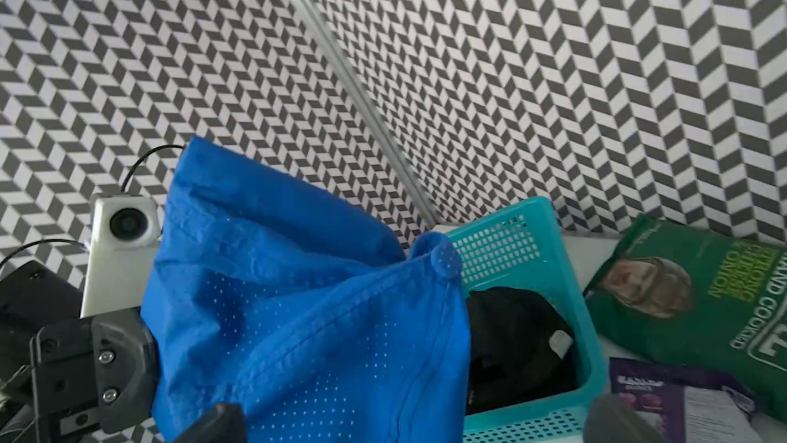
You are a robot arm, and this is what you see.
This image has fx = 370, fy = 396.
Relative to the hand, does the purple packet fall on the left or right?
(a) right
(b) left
(a)
